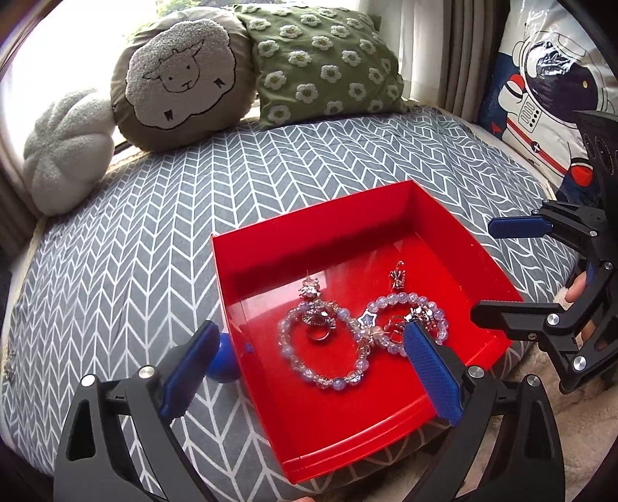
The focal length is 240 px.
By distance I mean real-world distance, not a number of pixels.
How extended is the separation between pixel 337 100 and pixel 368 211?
0.349 metres

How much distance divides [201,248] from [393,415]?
238mm

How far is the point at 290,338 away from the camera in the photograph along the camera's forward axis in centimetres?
17.5

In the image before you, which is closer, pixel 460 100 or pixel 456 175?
pixel 456 175

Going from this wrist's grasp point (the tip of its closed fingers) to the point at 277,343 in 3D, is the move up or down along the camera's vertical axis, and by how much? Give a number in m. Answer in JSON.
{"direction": "down", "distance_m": 0.032}

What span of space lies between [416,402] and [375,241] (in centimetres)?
15.6

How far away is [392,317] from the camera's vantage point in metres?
0.180

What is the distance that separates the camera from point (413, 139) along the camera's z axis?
15.62 inches

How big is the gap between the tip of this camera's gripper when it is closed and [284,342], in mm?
51

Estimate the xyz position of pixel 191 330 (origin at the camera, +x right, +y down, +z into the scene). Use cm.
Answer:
(-10.2, 6.4, 18.2)

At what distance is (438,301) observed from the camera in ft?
0.618

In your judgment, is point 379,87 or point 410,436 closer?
point 410,436

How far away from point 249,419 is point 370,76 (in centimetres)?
61.9

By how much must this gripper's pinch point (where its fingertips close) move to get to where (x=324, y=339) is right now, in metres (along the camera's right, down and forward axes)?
(0.012, 0.028, 0.042)

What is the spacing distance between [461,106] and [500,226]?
0.694 meters

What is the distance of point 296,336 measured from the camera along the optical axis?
177mm

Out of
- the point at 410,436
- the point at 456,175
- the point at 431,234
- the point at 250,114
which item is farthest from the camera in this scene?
the point at 250,114

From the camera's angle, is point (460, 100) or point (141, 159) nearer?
point (141, 159)

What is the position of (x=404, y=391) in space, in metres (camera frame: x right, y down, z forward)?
(0.071, 0.099, 0.144)

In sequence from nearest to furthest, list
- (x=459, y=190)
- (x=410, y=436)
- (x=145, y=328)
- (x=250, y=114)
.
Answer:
(x=410, y=436) < (x=145, y=328) < (x=459, y=190) < (x=250, y=114)

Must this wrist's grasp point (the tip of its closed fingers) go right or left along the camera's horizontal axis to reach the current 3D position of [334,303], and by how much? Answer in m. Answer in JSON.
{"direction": "right", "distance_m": 0.021}

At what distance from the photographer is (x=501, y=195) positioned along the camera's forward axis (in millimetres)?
276

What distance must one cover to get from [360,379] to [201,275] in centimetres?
17.2

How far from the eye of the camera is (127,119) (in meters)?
0.331

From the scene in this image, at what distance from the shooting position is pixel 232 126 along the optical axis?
0.457 meters

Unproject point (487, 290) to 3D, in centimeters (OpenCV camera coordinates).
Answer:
(15.6, 2.9, 16.2)

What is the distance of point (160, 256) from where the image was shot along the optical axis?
0.772ft
